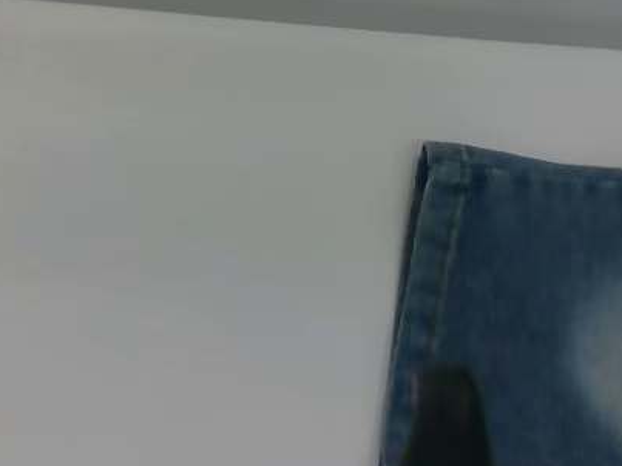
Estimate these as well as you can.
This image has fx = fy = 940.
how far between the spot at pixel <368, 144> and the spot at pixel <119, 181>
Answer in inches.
approximately 4.9 in
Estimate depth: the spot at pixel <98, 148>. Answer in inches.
approximately 18.2 in
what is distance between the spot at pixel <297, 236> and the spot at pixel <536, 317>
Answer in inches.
approximately 4.6 in
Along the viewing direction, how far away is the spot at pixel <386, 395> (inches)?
approximately 16.3 in
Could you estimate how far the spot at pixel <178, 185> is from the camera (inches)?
approximately 17.9 in
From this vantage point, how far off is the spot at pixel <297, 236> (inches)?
approximately 17.7 in
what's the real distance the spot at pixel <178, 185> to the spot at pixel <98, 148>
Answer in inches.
approximately 1.7 in
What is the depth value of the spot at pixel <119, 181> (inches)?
approximately 17.8 in
